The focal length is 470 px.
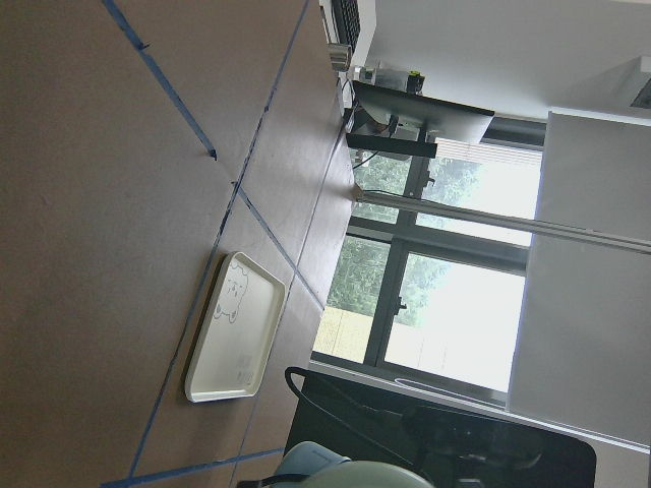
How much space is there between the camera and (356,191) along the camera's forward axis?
1.501 meters

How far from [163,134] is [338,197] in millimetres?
855

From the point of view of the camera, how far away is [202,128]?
558 millimetres

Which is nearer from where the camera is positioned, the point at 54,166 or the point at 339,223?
the point at 54,166

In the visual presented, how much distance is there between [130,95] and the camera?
0.427 metres

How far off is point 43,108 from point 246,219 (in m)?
0.410

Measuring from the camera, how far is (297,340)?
1195mm

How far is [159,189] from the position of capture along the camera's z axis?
0.499 meters

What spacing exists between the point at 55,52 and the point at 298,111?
55.4cm

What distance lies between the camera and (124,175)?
0.441 m

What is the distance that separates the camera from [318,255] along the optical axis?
123.1cm

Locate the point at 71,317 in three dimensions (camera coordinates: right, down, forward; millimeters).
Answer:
(-221, 62, 410)

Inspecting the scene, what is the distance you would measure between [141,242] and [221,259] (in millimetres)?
197

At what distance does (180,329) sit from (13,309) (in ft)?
0.867

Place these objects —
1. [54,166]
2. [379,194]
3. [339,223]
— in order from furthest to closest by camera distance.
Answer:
1. [379,194]
2. [339,223]
3. [54,166]

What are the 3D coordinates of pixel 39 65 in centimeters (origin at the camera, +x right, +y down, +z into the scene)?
(-20.1, -12.7, 33.0)

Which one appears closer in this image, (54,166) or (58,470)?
(54,166)

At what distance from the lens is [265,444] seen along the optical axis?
3.624ft

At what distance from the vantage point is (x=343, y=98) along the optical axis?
1.161m

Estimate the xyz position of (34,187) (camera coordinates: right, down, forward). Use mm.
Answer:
(-215, -44, 347)

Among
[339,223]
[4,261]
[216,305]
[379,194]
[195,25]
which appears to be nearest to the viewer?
[4,261]

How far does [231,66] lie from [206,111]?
76 millimetres

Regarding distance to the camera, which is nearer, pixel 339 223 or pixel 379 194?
pixel 339 223
